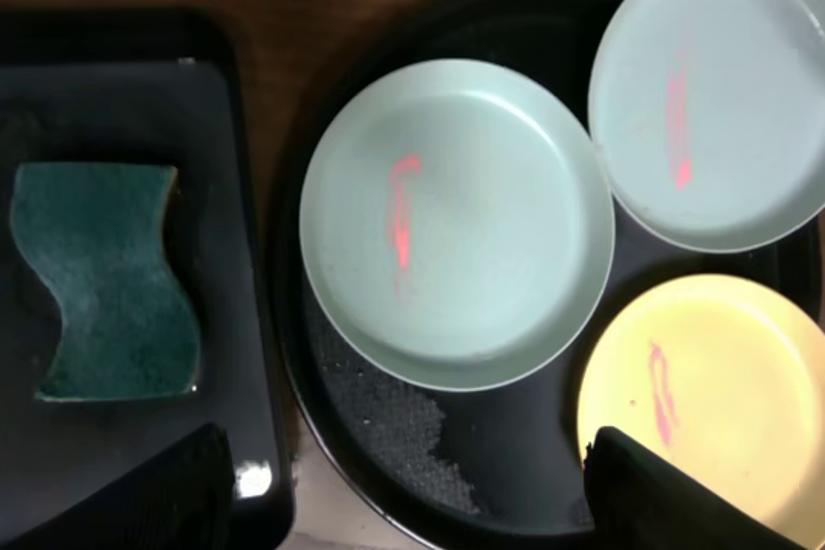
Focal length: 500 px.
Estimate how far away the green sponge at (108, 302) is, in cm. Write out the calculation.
Real span ≈ 11.1 cm
Edges: (88, 164), (122, 398)
Span in the image = sqrt((122 - 88)^2 + (398 - 164)^2) = 236 px
Depth = focal length * real span / span in the image = 500 * 11.1 / 236 = 23.5 cm
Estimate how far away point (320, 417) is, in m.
0.271
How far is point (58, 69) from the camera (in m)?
0.253
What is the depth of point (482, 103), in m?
0.293
